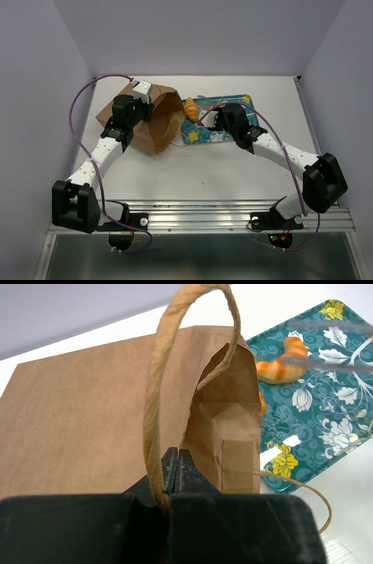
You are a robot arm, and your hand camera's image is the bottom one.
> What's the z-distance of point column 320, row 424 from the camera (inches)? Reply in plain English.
Point column 320, row 424 has a depth from the camera of 15.1 inches.
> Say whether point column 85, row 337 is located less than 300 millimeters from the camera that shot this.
No.
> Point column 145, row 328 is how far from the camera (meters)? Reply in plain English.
Point column 145, row 328 appears at a camera distance of 0.473 meters.
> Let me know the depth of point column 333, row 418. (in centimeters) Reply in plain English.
Point column 333, row 418 appears at a camera distance of 38.8 centimeters.
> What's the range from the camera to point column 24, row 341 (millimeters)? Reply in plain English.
Seen from the camera, point column 24, row 341 lies at a depth of 441 millimeters.
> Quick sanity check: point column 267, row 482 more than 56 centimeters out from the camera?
No.
